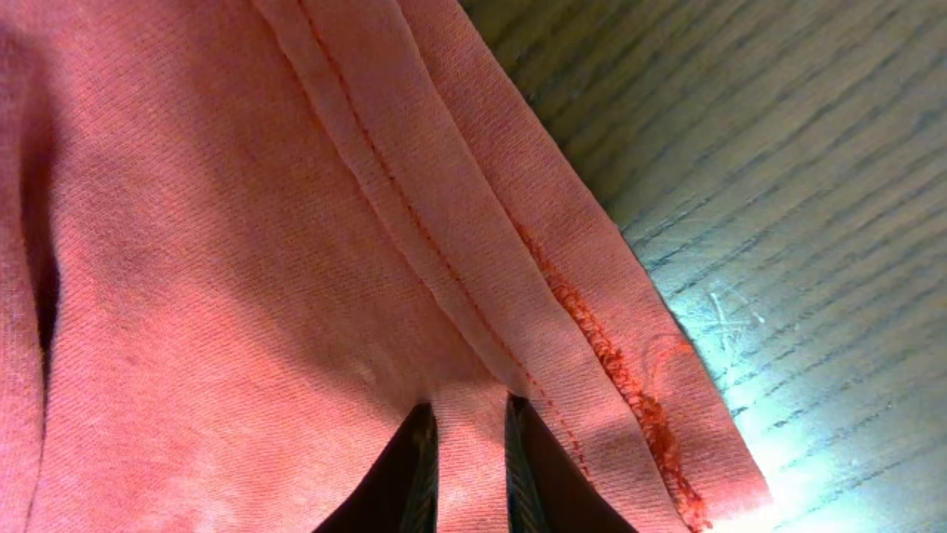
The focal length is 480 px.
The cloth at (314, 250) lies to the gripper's left.
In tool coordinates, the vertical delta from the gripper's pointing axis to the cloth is four centimetres up.
